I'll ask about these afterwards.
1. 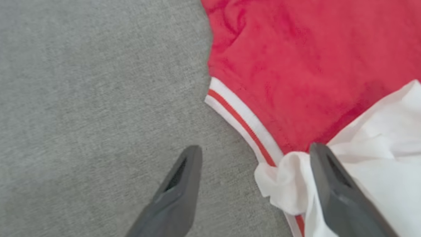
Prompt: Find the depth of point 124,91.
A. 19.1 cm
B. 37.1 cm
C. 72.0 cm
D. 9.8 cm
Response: A

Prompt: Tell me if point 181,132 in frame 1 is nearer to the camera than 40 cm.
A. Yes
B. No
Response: A

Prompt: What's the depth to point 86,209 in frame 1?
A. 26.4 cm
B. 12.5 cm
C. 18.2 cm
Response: C

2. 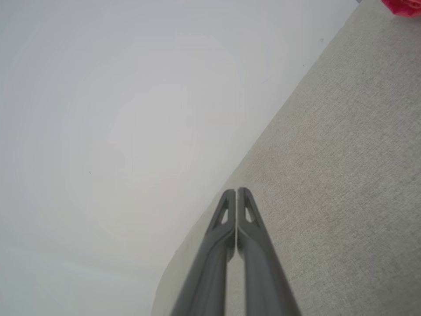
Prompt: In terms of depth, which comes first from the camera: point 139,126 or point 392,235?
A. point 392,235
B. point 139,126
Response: A

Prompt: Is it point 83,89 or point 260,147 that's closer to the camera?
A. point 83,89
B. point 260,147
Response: B

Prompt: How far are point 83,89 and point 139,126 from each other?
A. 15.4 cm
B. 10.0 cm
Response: A

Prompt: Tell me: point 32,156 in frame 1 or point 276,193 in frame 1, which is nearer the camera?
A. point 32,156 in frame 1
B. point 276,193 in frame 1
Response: B

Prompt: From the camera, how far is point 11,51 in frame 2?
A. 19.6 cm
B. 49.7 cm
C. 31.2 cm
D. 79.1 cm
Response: B

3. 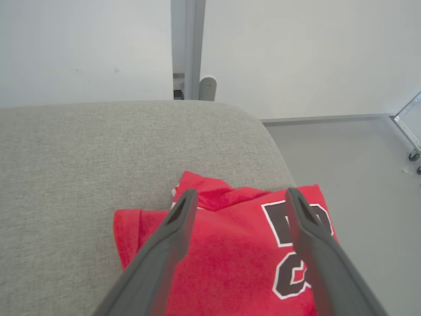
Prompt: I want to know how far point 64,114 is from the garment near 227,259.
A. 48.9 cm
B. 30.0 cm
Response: B

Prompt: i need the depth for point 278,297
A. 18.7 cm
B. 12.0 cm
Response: A

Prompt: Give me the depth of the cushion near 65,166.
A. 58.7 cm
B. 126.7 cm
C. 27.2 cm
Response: C

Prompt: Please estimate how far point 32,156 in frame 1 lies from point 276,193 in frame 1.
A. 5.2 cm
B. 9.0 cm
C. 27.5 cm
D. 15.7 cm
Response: D

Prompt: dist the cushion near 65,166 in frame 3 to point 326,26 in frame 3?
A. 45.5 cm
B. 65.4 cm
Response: B

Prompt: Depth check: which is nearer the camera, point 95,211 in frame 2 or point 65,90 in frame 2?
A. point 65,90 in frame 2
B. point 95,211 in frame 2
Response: A

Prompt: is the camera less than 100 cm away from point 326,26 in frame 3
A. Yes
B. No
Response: A

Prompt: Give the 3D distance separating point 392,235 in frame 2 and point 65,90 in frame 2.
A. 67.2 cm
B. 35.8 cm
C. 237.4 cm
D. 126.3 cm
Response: A

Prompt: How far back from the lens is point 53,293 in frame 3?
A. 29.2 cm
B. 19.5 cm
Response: B

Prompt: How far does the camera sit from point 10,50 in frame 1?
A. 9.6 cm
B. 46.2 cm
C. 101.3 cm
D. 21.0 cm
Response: D

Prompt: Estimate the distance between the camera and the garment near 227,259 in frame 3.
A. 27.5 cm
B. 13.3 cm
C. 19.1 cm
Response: C

